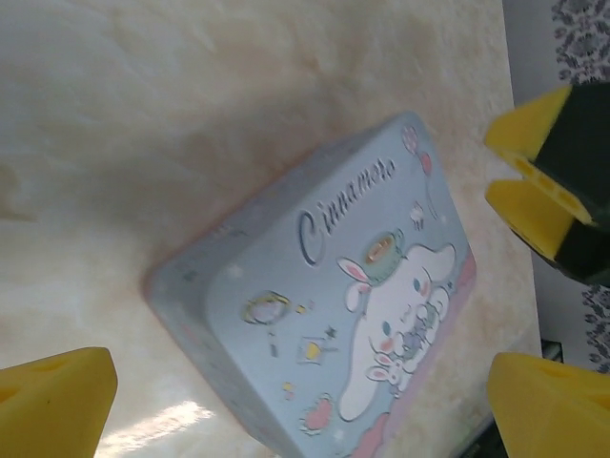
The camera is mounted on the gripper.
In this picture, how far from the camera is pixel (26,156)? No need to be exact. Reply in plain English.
I'd say 160 millimetres.
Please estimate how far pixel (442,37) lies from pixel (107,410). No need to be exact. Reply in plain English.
Roughly 446 millimetres in a straight line.
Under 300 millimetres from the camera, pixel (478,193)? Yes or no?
No.
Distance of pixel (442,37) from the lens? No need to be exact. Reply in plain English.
It's roughly 399 millimetres from the lens.
